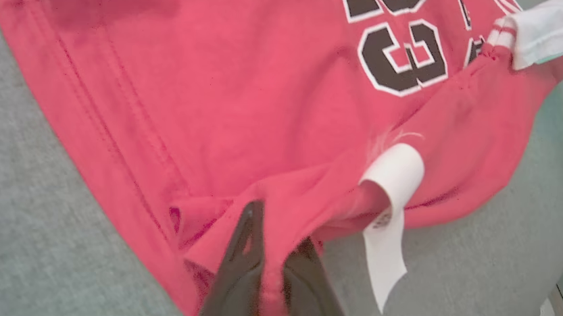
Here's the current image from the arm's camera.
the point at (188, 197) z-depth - 0.12 meters
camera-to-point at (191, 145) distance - 0.13 meters
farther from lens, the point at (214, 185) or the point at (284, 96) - the point at (284, 96)
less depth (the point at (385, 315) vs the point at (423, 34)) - the point at (385, 315)
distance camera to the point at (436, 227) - 0.20 meters
